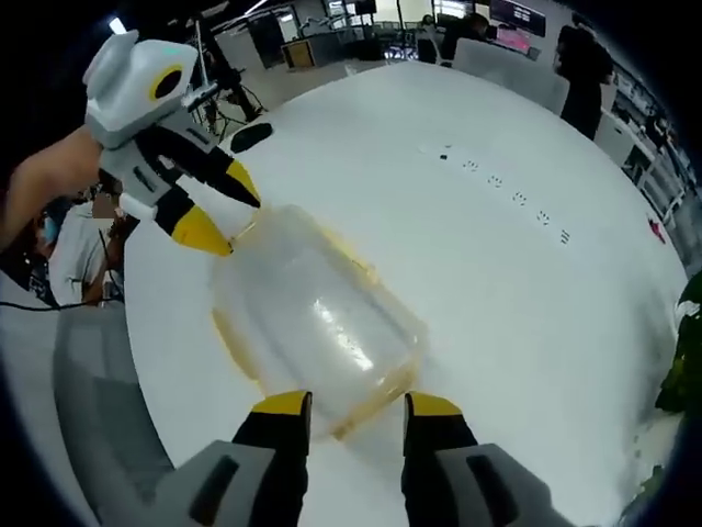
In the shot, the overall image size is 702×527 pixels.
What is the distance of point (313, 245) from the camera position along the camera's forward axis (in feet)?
0.860

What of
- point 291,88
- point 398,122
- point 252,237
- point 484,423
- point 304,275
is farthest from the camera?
point 291,88

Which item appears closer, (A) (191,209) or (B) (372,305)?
(A) (191,209)

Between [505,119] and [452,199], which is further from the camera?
[505,119]

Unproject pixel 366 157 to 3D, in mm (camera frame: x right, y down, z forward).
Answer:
(21, -186, 316)

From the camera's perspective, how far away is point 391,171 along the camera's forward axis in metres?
0.295

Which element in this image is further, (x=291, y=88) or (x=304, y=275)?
(x=291, y=88)

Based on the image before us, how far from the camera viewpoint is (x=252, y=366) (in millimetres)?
213

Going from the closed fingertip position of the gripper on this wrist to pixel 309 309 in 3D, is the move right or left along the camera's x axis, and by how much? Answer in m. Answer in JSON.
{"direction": "left", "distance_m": 0.055}

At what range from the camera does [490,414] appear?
0.159 metres

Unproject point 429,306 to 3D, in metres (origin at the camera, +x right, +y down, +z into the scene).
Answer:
(0.074, 0.026, 0.212)

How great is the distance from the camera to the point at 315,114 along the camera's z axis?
1.372ft

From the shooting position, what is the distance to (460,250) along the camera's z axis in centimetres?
23.1

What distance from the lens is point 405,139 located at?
32.6 cm

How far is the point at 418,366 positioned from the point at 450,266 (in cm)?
10.7

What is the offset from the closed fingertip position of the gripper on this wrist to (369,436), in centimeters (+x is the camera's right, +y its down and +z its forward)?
(0.3, 8.4, 4.4)

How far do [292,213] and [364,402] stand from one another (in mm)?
240

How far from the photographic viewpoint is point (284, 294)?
9.49 inches

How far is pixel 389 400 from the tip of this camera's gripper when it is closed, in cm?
7.9

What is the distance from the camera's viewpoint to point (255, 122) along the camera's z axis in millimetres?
471

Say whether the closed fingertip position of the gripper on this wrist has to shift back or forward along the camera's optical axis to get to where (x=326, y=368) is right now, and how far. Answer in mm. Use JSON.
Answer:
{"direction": "forward", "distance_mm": 75}

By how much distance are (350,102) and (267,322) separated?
0.507 metres

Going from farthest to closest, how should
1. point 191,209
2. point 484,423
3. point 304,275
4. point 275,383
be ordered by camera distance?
point 304,275 > point 275,383 > point 484,423 > point 191,209

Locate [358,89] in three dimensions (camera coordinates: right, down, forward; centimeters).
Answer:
(1.4, -51.2, 46.4)

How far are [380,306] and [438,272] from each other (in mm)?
70

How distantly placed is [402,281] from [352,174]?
177 mm

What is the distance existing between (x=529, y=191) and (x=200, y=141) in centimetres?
41.2
